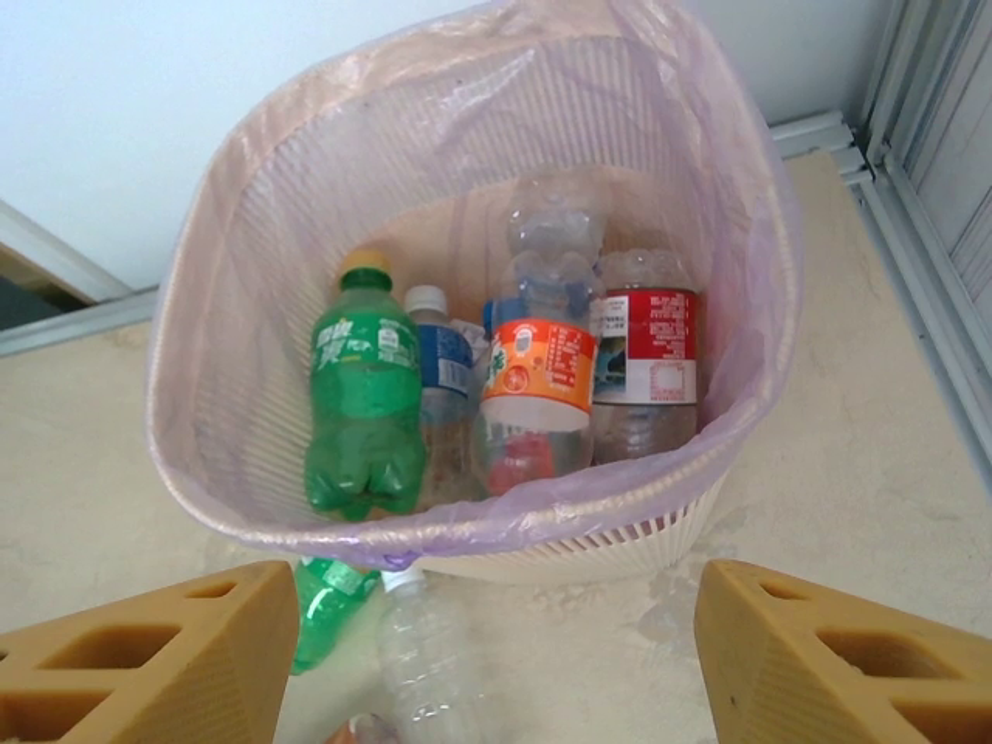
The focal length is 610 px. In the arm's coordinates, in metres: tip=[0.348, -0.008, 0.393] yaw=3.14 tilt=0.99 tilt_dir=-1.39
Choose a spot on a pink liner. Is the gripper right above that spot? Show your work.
Pink liner: pixel (202, 310)
Going straight down, the gripper lands at: (647, 671)
Error right in the image ≈ -0.166 m
Error up in the image ≈ 0.141 m
Image right, in the arm's axes = (cos(yaw), sin(yaw)) = (cos(3.14), sin(3.14)) = (-1.000, 0.002)
Image up, in the arm's axes = (-sin(yaw), cos(yaw)) = (-0.002, -1.000)
Move = error right × image right + error up × image up = -0.166 × (-1.000, 0.002) + 0.141 × (-0.002, -1.000) = (0.166, -0.141) m
Target = tip + move = (0.348, -0.008) + (0.166, -0.141) = (0.514, -0.149) m
Distance to move = √(0.166² + (-0.141)²) = 0.218 m
Lined up (within 0.02 m)? 0.218 ≥ 0.02, so no
